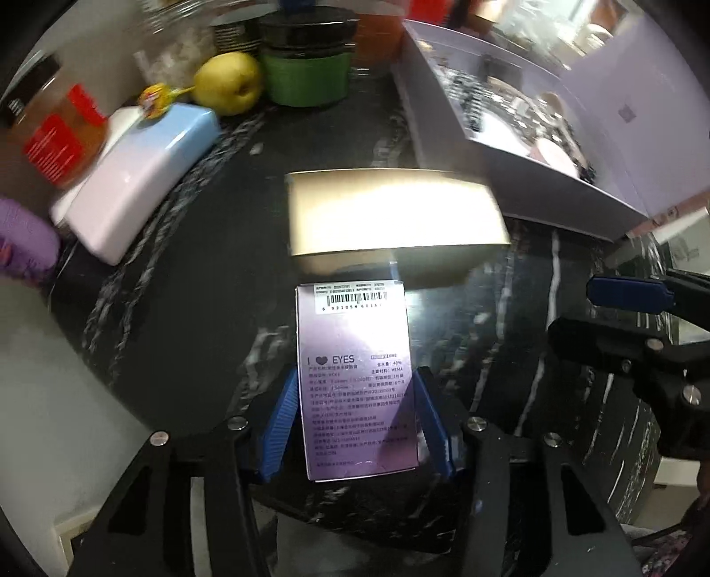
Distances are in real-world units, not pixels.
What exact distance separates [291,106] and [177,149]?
0.302 ft

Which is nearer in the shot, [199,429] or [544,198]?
[199,429]

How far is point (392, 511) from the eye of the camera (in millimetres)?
108

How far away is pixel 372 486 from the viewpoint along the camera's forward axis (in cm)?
11.1

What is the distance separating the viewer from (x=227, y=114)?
6.01 inches

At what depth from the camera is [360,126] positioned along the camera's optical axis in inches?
6.71

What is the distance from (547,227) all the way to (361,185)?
157 mm

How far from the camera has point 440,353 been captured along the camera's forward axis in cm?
13.2

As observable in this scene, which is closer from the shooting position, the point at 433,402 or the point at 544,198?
the point at 433,402

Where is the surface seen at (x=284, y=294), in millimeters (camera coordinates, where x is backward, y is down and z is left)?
(-133, -2, 33)

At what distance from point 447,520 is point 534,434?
7.3cm

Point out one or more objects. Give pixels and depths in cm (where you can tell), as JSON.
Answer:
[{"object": "black lid", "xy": [307, 29]}, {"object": "small purple box", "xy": [357, 382], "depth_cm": 11.1}, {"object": "gold box", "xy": [395, 218], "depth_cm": 10.7}, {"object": "yellow pear", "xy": [229, 84], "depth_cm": 12.8}, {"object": "pale blue-and-pink case", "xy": [142, 178], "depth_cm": 11.3}]

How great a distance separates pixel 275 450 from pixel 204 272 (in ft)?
0.331

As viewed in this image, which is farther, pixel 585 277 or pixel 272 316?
pixel 585 277

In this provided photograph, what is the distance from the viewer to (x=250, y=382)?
0.393 feet

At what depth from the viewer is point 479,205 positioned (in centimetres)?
11.7

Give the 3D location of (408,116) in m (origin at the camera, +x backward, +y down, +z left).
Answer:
(-0.178, -0.143, -0.044)

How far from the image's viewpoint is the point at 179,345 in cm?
12.0
